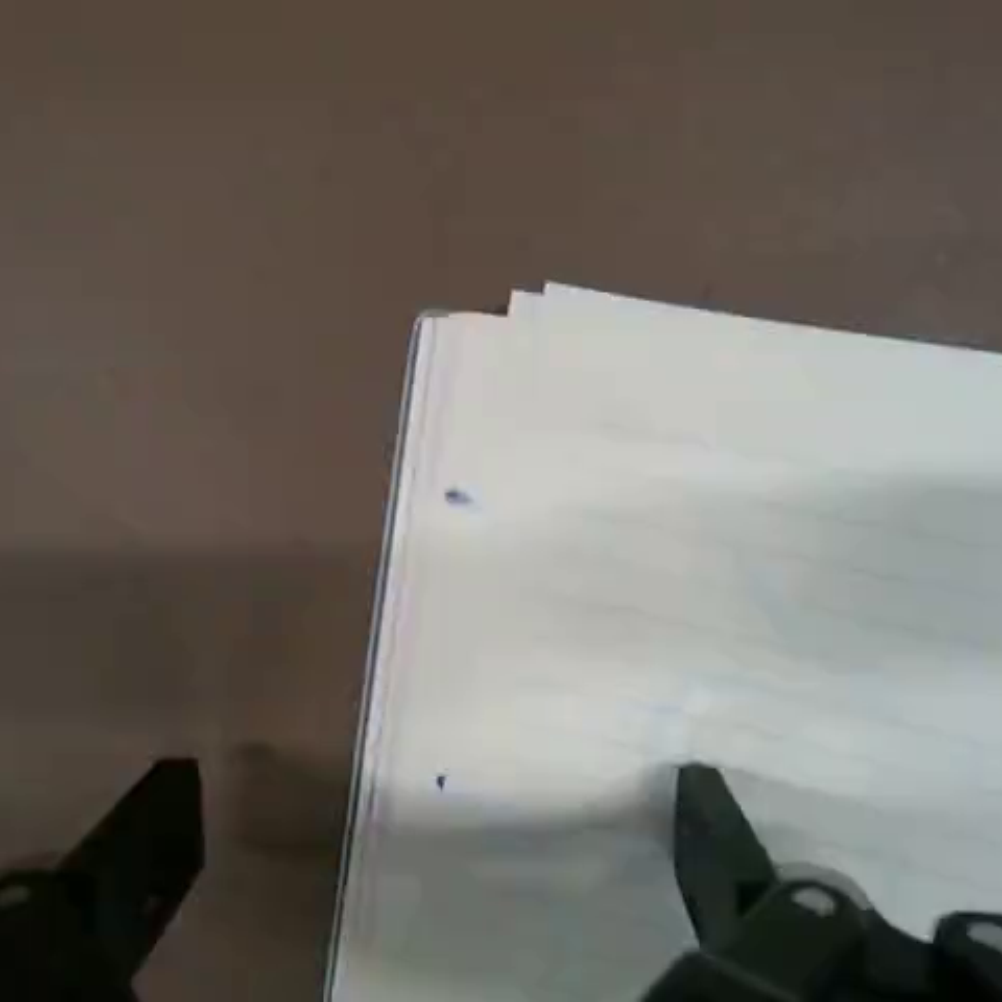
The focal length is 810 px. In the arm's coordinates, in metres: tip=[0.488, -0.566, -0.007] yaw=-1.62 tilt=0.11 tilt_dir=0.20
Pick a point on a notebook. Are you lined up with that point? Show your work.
Notebook: pixel (827, 564)
Spot straight below the gripper: (443, 775)
Error right in the image ≈ 0.069 m
Error up in the image ≈ 0.042 m
Image right, in the arm's axes = (cos(yaw), sin(yaw)) = (cos(-1.62), sin(-1.62)) = (-0.049, -0.999)
Image up, in the arm's axes = (-sin(yaw), cos(yaw)) = (0.999, -0.049)
Move = error right × image right + error up × image up = 0.069 × (-0.049, -0.999) + 0.042 × (0.999, -0.049) = (0.039, -0.071) m
New position = tip + move = (0.488, -0.566) + (0.039, -0.071) = (0.527, -0.637) m
Length of the move = √(0.039² + (-0.071)²) = 0.081 m
Lined up (within 0.02 m)? 0.081 ≥ 0.02, so no
